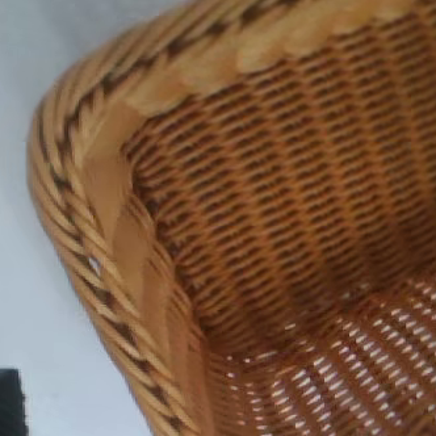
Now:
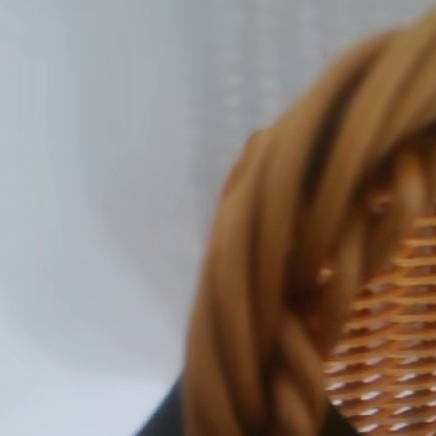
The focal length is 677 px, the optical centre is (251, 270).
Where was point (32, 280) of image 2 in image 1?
hidden
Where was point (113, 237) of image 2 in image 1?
hidden
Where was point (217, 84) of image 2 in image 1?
out of view
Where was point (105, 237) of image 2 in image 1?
hidden
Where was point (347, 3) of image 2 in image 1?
out of view
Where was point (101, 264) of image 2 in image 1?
hidden
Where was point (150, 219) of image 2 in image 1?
hidden
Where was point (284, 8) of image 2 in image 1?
out of view
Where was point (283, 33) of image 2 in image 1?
out of view
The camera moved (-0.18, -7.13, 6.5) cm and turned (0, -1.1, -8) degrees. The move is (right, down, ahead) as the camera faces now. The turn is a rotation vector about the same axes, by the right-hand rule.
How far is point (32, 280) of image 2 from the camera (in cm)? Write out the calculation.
Same point in image 1: hidden, so can't triangulate
Depth by eye ≈ 21.1 cm
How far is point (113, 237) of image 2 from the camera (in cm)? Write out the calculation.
Same point in image 1: hidden, so can't triangulate
Depth by eye ≈ 21.4 cm
